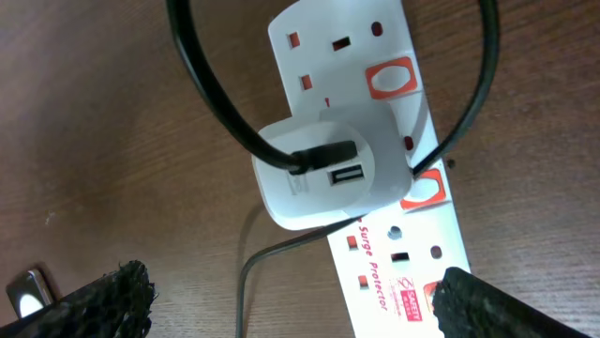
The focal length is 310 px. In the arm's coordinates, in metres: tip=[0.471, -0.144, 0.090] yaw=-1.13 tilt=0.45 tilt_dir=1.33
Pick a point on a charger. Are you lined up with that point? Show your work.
Charger: pixel (323, 196)
Spot straight below the gripper: (344, 217)
Offset right in the picture ~ -0.001 m
Offset up in the picture ~ 0.018 m
Picture right, in the arm's axes = (cos(yaw), sin(yaw)) = (cos(-1.13), sin(-1.13)) = (0.427, -0.904)
Picture up, in the arm's axes = (-sin(yaw), cos(yaw)) = (0.904, 0.427)
Move = offset right * picture right + offset up * picture up = -0.001 * (0.427, -0.904) + 0.018 * (0.904, 0.427) = (0.016, 0.009) m
Target = tip + move = (0.471, -0.144) + (0.016, 0.009) = (0.487, -0.135) m
Length of the move = sqrt(0.016**2 + 0.009**2) = 0.018 m
Lined up (within 0.02 m)? 0.018 < 0.02, so yes
